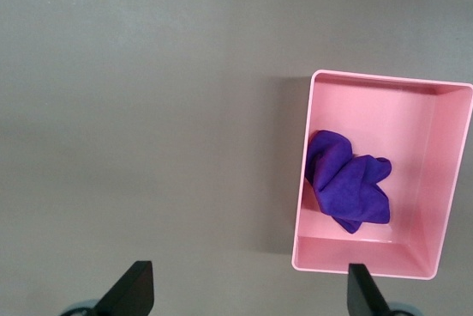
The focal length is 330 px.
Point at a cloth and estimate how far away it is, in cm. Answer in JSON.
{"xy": [346, 183], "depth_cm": 55.1}
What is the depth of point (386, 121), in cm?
58.8
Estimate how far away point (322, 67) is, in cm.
56.8
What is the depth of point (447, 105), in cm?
54.1
